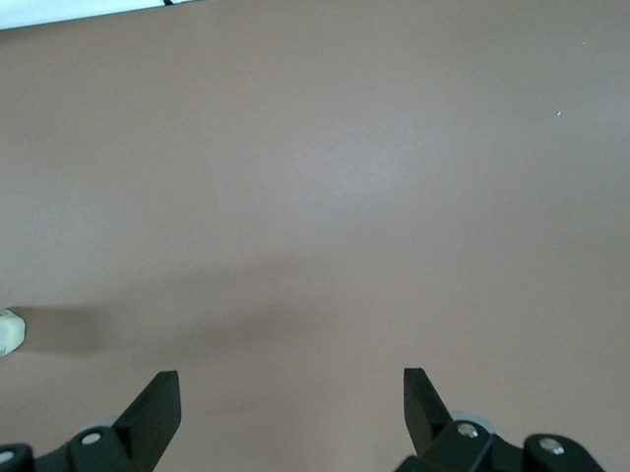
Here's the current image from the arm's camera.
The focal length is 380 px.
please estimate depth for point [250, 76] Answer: 60.8 centimetres
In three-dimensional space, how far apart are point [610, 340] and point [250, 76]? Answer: 76.2 centimetres
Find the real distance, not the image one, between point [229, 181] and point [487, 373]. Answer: 54.8 centimetres
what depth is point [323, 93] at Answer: 61.3 centimetres
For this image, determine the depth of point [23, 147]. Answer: 60.5 centimetres
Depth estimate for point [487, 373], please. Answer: 65.7 centimetres
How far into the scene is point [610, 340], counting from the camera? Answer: 66.0 centimetres
